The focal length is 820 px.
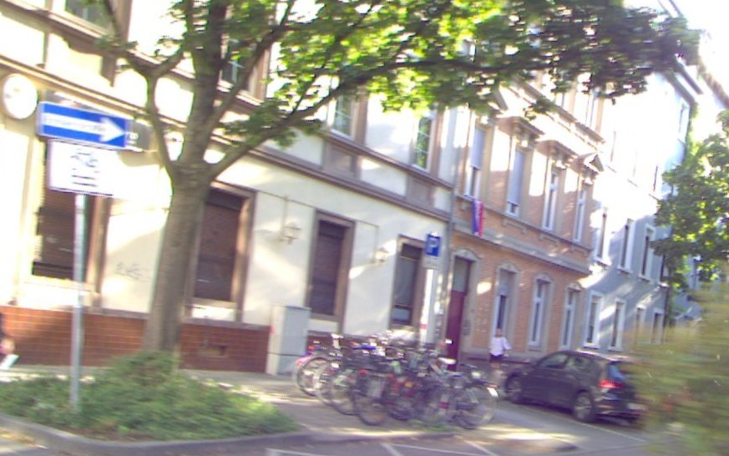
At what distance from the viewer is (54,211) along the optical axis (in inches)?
539

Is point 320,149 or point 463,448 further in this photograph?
point 320,149

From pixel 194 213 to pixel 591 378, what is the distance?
979 cm

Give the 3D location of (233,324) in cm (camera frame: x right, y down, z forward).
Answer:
(-251, 182, 1633)

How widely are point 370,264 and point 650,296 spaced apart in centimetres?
2020

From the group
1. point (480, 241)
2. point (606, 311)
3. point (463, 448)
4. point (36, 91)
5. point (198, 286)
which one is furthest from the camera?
point (606, 311)

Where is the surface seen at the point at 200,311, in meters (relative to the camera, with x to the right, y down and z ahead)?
(-2.98, 1.52, 15.70)

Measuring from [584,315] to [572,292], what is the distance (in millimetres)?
1197

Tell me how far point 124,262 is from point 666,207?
887 inches

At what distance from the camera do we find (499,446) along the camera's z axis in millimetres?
11562

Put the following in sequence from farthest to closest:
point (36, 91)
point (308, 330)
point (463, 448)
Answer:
1. point (308, 330)
2. point (36, 91)
3. point (463, 448)

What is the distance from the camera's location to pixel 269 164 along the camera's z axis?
55.6 ft

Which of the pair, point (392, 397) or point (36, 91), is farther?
point (36, 91)

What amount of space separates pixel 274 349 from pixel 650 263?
76.2 ft

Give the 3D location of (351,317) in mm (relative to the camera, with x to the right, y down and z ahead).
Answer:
(-269, 1999, 19140)

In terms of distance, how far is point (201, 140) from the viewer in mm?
10475

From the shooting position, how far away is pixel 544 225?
1069 inches

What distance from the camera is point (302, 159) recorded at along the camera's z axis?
1773 cm

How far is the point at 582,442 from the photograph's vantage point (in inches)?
531

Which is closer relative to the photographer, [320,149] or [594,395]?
[594,395]

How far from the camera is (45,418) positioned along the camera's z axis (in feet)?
27.1

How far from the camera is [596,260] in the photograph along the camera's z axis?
98.7ft

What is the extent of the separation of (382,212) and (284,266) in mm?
3410
